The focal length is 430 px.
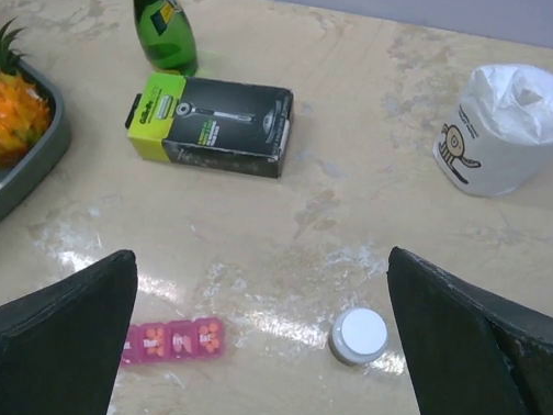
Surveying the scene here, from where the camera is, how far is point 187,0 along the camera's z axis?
0.66 metres

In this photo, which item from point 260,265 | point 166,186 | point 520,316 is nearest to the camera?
point 520,316

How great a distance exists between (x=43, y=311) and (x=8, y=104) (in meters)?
0.48

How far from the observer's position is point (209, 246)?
500mm

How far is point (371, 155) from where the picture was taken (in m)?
0.54

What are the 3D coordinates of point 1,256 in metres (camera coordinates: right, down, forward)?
(-0.330, 0.059, 0.505)

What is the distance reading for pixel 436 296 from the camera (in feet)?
0.36

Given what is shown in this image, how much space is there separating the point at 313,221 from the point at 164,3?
0.30m

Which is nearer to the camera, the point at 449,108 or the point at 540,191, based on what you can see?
the point at 540,191

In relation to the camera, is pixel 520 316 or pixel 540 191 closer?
pixel 520 316

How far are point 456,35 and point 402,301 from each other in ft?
1.91

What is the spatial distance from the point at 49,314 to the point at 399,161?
1.618 ft

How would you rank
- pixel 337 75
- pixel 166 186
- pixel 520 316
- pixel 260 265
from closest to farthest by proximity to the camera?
1. pixel 520 316
2. pixel 260 265
3. pixel 166 186
4. pixel 337 75

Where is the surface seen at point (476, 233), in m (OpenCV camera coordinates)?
(0.227, 0.029, 0.493)

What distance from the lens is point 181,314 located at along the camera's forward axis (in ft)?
1.54

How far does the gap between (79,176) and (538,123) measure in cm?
51.7

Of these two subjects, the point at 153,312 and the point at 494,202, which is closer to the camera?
the point at 153,312

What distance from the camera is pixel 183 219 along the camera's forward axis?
1.687ft

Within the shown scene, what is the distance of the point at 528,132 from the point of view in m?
0.41

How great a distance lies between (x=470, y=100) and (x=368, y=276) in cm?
21.0

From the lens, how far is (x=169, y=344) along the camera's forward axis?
0.44 metres

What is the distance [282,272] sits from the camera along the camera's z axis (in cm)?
48.4

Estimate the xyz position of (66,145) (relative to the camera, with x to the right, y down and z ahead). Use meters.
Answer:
(-0.273, -0.080, 0.550)
